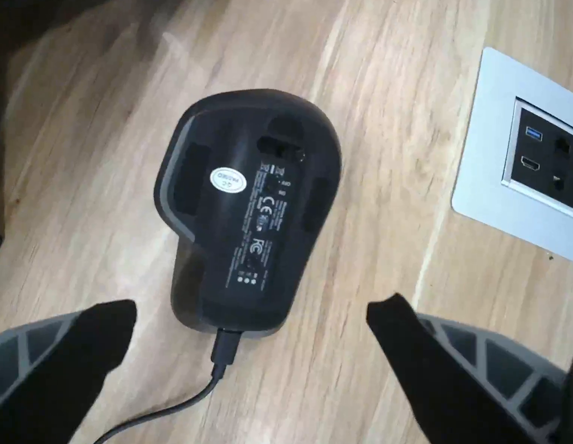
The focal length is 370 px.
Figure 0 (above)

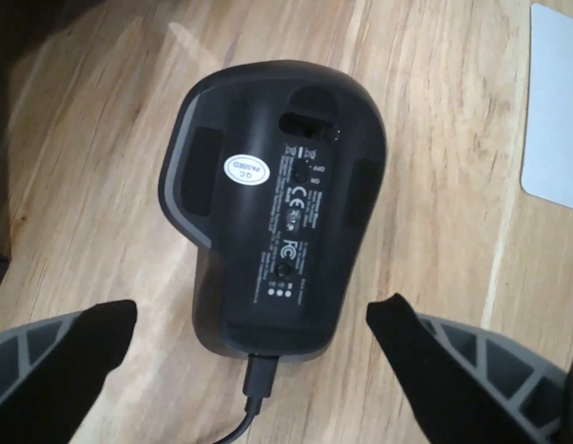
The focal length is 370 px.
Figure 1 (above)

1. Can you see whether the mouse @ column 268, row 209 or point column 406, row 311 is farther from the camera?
mouse @ column 268, row 209
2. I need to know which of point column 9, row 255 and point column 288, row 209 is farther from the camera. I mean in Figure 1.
point column 9, row 255
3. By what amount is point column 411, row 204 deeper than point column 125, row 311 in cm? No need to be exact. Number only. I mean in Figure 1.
7
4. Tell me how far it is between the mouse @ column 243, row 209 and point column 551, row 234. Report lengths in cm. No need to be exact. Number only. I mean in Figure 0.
21
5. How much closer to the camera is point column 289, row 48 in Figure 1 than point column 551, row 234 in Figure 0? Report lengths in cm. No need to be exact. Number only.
5
